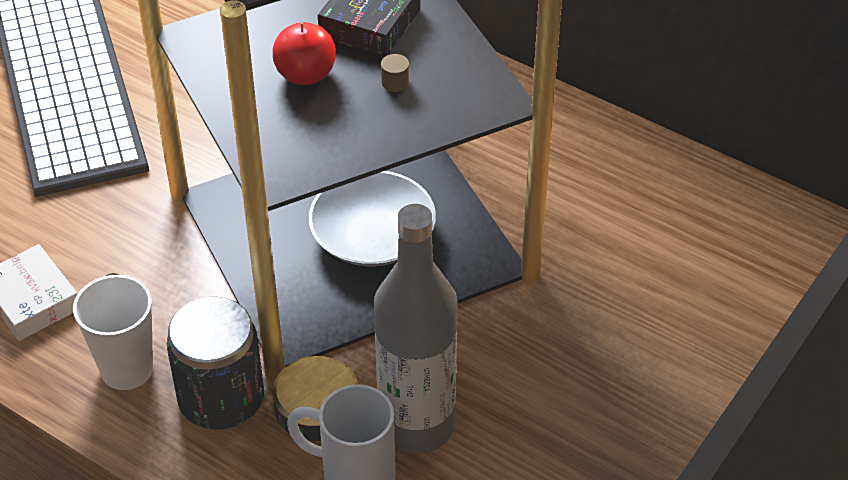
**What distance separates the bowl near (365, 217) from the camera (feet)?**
5.8 feet

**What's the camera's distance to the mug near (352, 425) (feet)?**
5.1 feet

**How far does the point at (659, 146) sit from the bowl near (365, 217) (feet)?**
1.2 feet

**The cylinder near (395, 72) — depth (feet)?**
5.1 feet

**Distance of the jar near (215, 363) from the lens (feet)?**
5.0 feet

